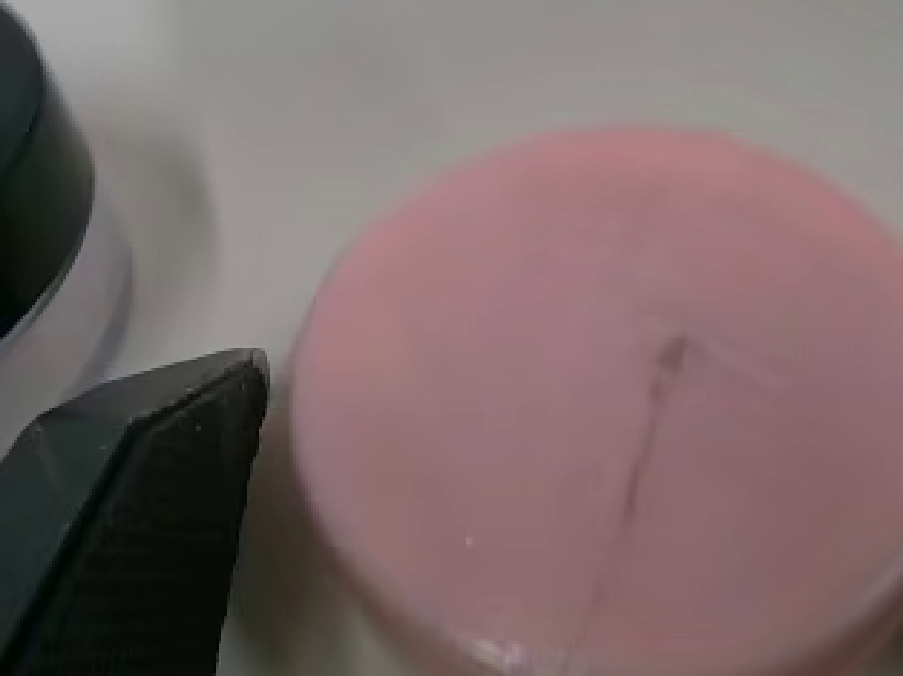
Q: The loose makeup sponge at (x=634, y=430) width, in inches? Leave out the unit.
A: 2.1
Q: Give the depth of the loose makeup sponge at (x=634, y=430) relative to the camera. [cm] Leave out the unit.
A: 8.8
